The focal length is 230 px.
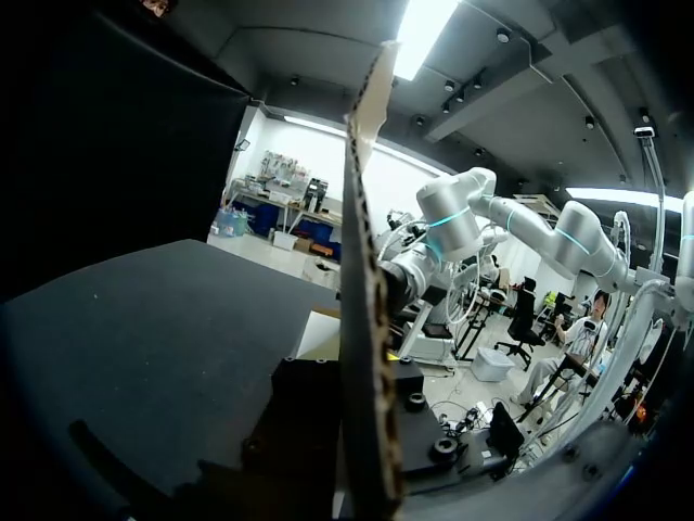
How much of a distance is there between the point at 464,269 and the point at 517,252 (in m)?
4.103

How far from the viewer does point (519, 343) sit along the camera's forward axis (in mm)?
2370

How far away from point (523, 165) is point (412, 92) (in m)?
2.814

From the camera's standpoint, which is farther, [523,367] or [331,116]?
[331,116]

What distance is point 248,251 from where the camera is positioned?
3202 millimetres

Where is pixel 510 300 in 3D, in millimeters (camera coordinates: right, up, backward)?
(4033, -1135, -4614)

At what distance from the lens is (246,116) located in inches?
154.57

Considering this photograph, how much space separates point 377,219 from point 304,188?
1.711 metres

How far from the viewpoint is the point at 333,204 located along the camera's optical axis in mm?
4671

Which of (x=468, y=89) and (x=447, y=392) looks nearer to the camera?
(x=447, y=392)

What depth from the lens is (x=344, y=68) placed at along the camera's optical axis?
9.674 feet

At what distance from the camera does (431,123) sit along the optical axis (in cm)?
373.8

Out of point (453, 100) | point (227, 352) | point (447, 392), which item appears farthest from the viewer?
point (453, 100)

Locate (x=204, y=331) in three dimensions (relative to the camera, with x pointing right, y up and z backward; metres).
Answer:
(-0.239, -0.127, -0.309)

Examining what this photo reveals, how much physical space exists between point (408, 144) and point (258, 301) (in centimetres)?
463.9

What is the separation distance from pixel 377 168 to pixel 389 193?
0.598 m

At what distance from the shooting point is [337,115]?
13.341 ft

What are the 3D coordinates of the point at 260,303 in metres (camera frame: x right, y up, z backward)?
(-0.197, -0.109, -0.478)

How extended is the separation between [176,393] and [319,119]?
196.42 inches

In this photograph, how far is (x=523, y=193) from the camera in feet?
13.745

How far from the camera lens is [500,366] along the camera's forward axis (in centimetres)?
165.3

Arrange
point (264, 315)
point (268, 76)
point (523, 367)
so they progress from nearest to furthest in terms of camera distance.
point (264, 315) < point (523, 367) < point (268, 76)

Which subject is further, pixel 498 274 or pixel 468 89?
pixel 498 274
